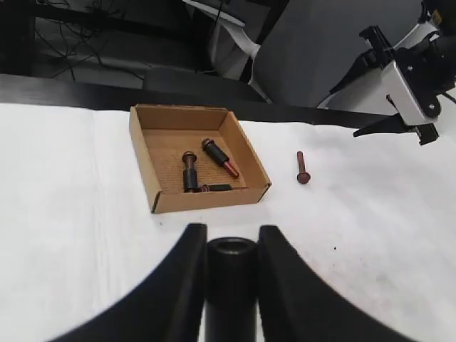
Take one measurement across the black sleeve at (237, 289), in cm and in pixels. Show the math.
True span ≈ 1.6 cm
Edge pixels: (206, 289), (257, 290)
Span in pixels = √((257 - 206)² + (290 - 289)²) = 51 px
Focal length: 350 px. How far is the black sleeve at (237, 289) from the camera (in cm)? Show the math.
Distance = focal length · true span / span in pixels = 350 · 1.6 / 51 = 11.0 cm
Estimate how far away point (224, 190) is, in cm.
44.9
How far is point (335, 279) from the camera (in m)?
0.43
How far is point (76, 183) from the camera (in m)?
0.40
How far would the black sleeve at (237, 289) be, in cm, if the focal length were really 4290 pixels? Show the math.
Distance = focal length · true span / span in pixels = 4290 · 1.6 / 51 = 134.6 cm
